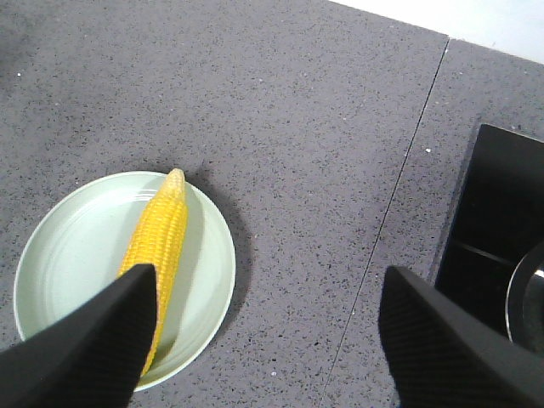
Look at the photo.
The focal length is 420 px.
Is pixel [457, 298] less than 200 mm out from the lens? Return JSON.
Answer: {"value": false}
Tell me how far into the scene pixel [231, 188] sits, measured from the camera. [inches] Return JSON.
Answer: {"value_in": 17.1}
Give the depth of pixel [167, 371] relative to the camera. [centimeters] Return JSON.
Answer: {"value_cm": 34.4}
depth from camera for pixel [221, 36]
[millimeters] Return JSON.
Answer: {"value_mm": 519}
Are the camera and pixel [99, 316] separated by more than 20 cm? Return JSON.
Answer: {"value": false}
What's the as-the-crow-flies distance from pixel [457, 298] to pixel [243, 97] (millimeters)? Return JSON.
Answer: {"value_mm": 300}
